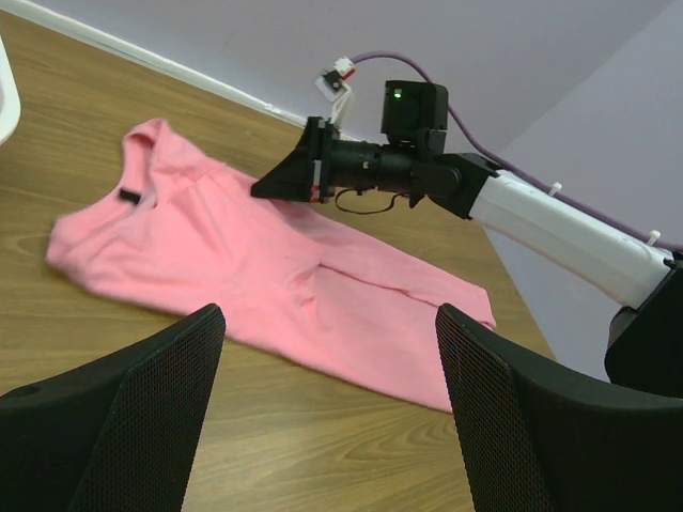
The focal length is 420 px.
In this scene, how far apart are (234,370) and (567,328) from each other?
704mm

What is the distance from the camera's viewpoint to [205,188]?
480 millimetres

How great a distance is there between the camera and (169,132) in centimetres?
47.5

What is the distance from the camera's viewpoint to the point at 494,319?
746 millimetres

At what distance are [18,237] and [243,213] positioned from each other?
223 mm

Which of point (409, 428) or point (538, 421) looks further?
point (409, 428)

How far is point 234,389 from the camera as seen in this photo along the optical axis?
36.8 cm

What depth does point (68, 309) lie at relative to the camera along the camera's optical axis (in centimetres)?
32.3

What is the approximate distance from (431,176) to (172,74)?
398 mm

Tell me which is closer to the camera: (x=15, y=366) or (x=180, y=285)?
(x=15, y=366)

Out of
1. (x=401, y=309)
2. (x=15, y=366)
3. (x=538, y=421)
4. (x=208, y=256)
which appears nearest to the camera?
(x=538, y=421)

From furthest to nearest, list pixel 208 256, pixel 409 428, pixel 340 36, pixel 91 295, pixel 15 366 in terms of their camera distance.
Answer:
1. pixel 340 36
2. pixel 409 428
3. pixel 208 256
4. pixel 91 295
5. pixel 15 366

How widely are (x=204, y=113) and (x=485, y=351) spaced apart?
1.858 ft

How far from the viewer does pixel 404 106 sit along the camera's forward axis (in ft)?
1.510

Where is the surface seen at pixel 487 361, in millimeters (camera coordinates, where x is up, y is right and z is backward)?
(-25, 34, -97)

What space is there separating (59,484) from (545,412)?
0.081 metres

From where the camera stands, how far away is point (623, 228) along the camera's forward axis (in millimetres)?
398

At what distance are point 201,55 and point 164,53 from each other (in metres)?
0.051

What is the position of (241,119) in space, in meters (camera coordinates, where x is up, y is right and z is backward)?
(0.201, -0.148, -0.618)

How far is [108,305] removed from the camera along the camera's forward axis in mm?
343

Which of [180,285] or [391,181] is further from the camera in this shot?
[391,181]

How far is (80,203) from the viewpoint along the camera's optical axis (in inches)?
15.00

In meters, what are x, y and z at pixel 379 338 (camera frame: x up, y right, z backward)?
(-0.103, 0.048, -0.523)
